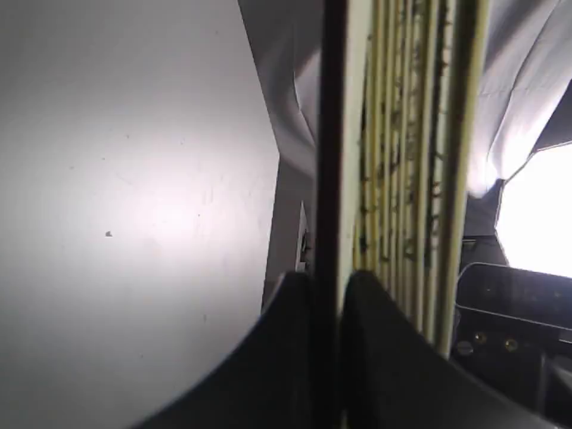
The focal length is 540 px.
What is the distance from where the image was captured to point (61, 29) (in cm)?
24.3

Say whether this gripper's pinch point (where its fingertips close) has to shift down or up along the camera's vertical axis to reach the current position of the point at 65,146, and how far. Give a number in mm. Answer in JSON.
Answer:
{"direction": "up", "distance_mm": 54}

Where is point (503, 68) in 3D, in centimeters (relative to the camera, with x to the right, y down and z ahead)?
(76.6, -51.4, 183.3)

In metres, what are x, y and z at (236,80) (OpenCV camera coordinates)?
(-0.051, -0.139, 0.553)

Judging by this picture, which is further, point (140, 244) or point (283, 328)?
point (140, 244)

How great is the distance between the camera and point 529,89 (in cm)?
198.9

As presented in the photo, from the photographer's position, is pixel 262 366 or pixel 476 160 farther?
pixel 476 160

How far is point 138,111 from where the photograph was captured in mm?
326

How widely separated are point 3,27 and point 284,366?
0.188m

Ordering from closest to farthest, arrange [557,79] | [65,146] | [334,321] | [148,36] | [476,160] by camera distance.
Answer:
1. [334,321]
2. [65,146]
3. [148,36]
4. [557,79]
5. [476,160]

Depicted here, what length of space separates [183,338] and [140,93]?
0.191 metres

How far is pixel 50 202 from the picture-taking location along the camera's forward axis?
242mm

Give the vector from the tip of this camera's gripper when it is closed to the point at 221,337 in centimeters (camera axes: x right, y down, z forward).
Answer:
(-7.1, 9.6, 41.0)

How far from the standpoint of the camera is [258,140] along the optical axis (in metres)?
0.683

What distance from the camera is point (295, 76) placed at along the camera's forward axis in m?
1.846

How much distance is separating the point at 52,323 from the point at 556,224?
9.669 ft

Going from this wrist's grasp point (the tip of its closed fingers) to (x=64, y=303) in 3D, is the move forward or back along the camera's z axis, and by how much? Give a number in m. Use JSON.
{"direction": "forward", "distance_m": 0.134}

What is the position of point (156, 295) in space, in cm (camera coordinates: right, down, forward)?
(-8.5, 5.3, 36.7)

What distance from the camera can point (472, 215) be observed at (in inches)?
115.76

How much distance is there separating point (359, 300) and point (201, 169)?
0.362 meters

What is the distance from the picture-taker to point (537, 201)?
281.7 cm

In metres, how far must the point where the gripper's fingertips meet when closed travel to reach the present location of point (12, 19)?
0.173

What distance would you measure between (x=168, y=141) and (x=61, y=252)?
0.462 feet

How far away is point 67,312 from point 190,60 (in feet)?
0.739

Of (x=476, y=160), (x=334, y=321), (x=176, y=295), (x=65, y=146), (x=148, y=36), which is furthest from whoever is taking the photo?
(x=476, y=160)

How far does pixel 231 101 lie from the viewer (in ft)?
1.771

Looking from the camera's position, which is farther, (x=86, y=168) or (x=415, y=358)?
(x=86, y=168)
